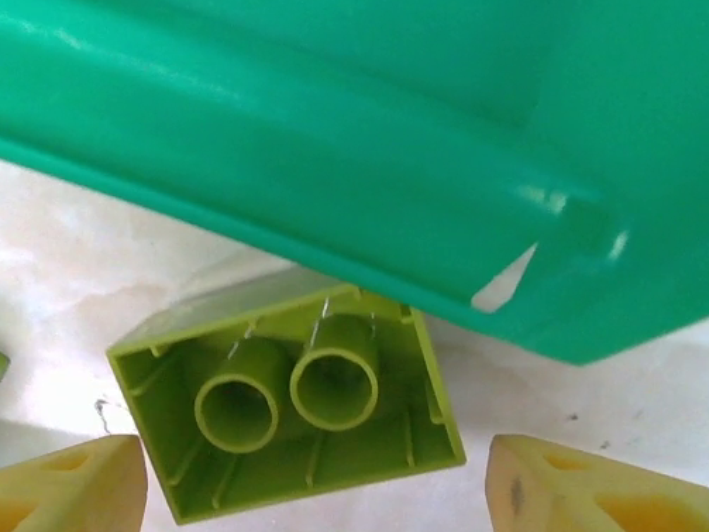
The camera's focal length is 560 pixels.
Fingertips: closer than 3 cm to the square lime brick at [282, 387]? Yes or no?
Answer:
yes
